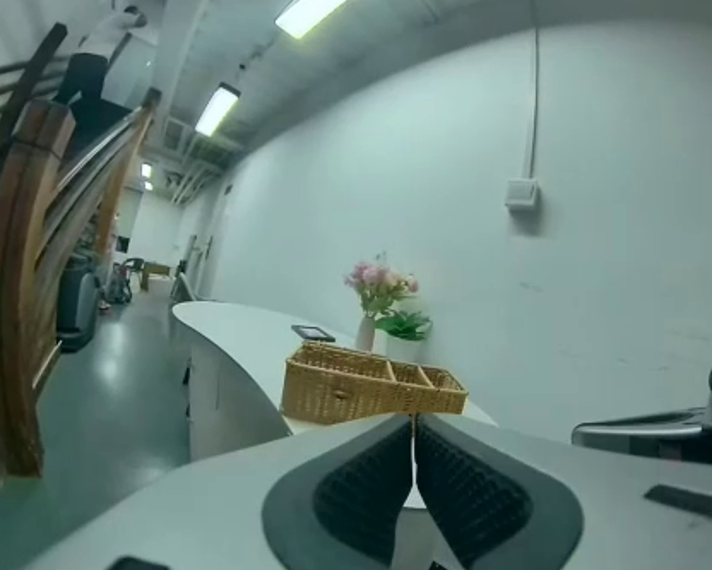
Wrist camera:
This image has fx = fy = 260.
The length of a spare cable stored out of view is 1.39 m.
Input: How far off is point (336,327) from whoever took this picture?
Output: Approx. 1197 millimetres
Input: Given the wicker box @ (372,384) and point (384,269), return the one farther from the camera.
Output: Point (384,269)
Input: Point (456,249) is how far from the camera?
Output: Approx. 820 millimetres
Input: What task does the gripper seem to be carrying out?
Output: Handling the item just ahead of its jaws
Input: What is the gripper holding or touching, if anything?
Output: It appears to be touching or gripping the near edge of the woven basket.
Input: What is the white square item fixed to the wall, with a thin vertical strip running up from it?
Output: A wall switch or outlet box
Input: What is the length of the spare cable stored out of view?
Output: 1.39 m
